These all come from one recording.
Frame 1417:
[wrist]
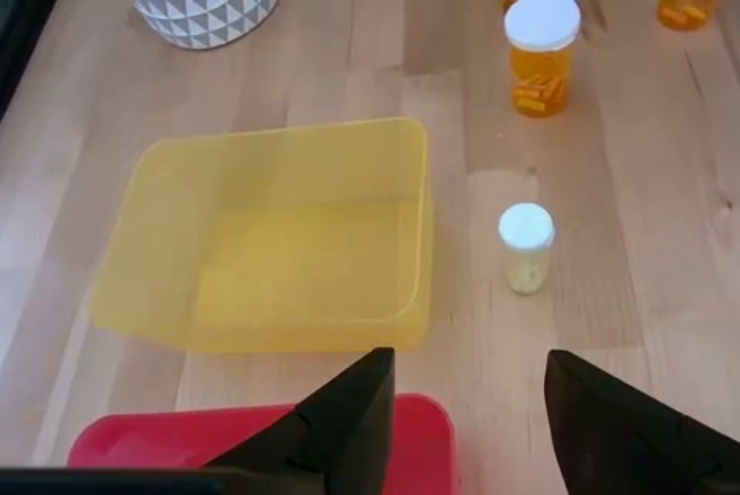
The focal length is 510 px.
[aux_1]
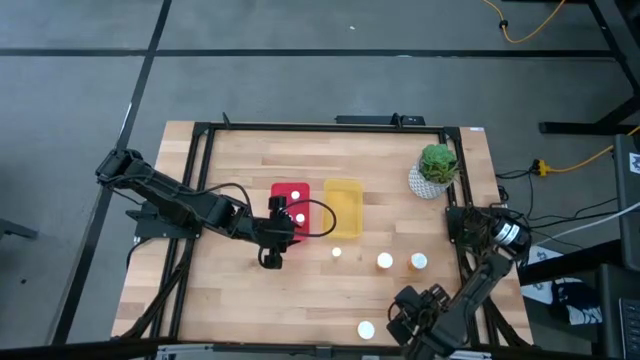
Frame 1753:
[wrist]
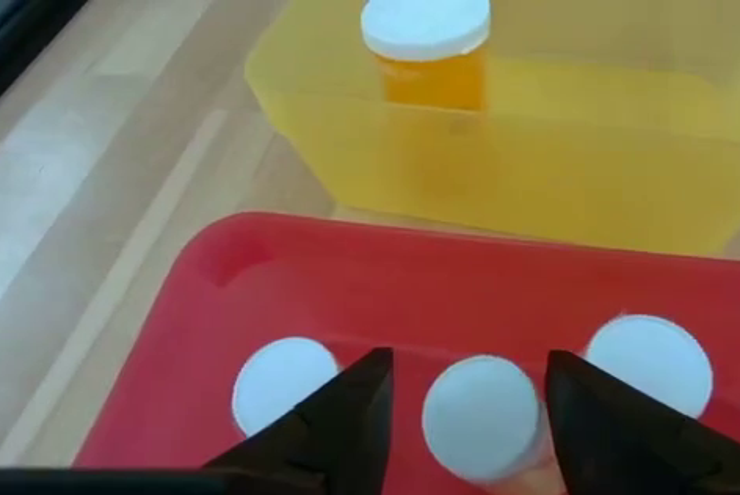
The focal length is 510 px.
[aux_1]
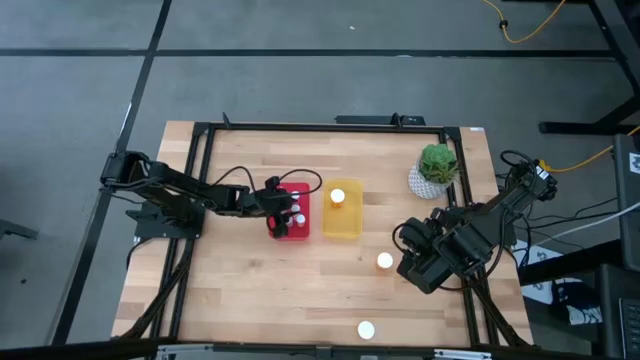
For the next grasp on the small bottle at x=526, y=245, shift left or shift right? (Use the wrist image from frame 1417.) Right.
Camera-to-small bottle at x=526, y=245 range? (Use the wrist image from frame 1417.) Around 25.3 cm.
